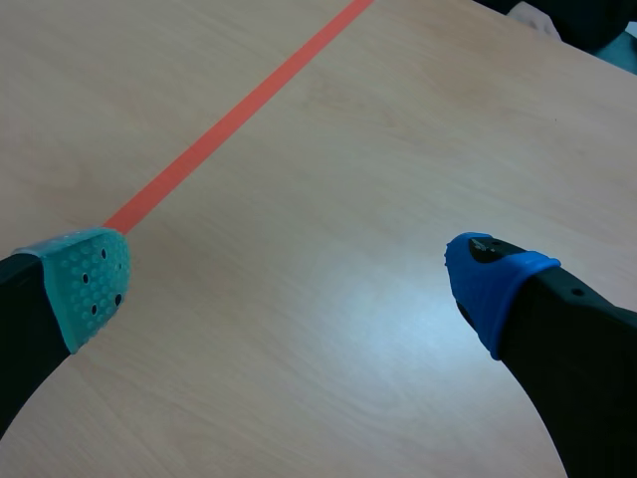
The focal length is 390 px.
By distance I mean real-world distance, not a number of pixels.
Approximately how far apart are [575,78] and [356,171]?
33.3cm

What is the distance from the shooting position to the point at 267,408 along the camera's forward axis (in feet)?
0.870

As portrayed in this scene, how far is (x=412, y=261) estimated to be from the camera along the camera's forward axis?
33.2cm

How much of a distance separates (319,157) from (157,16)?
261mm

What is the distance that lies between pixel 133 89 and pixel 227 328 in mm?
261

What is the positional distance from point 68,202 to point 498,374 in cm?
36.9

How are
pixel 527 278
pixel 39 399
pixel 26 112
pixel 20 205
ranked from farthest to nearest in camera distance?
pixel 26 112 > pixel 20 205 > pixel 39 399 > pixel 527 278

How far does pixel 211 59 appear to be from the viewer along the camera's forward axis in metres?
0.414

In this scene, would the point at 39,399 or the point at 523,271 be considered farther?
the point at 39,399

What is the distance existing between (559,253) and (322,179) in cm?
22.7

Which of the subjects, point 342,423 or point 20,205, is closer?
point 342,423

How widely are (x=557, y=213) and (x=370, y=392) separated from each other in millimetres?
255

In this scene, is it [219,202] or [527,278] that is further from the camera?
[219,202]

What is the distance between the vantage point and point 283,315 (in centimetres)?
29.7

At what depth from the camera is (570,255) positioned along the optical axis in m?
0.355

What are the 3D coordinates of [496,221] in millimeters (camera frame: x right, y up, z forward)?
(160, 14, 362)

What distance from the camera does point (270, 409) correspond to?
0.265 metres

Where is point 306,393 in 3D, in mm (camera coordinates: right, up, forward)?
(-13, -110, 273)

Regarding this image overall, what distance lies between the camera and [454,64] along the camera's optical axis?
0.462m

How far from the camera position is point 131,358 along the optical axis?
10.58 inches

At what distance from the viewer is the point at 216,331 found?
0.285m

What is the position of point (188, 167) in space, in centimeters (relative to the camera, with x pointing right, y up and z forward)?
(-12.2, 6.2, 34.7)

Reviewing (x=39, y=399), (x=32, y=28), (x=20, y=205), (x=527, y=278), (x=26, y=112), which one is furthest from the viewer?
(x=32, y=28)
